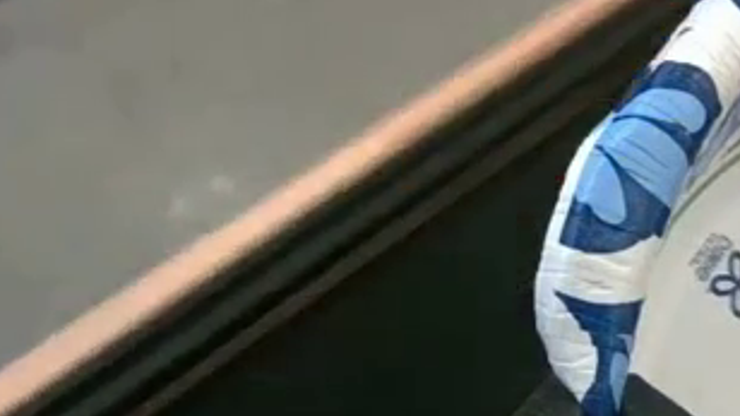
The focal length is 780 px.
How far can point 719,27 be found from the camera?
98 mm

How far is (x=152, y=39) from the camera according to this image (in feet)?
4.280

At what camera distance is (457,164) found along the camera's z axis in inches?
12.03

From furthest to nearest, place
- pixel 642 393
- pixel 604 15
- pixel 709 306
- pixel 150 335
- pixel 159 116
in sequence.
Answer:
pixel 159 116 → pixel 604 15 → pixel 150 335 → pixel 709 306 → pixel 642 393

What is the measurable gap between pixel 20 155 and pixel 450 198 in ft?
3.495

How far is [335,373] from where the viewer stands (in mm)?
279

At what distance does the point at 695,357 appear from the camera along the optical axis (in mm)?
123

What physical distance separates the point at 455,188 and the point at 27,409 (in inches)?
6.45

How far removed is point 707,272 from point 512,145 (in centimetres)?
19.1

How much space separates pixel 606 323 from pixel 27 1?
1408 mm

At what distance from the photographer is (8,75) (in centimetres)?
129.0

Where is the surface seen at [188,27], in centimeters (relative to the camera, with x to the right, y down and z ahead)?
(-27.1, -27.7, 131.1)

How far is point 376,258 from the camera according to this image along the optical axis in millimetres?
296

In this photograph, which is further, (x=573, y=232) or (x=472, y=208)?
(x=472, y=208)

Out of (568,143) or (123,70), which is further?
(123,70)

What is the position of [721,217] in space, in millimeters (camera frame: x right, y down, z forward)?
(60, 1, 125)

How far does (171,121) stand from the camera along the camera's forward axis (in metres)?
1.237

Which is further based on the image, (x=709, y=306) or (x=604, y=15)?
(x=604, y=15)

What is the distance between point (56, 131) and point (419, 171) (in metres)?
1.052

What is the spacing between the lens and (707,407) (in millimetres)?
124

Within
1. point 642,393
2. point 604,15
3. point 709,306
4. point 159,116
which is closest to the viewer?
point 642,393

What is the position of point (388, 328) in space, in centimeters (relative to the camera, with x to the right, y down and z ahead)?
(0.7, 4.4, 28.4)
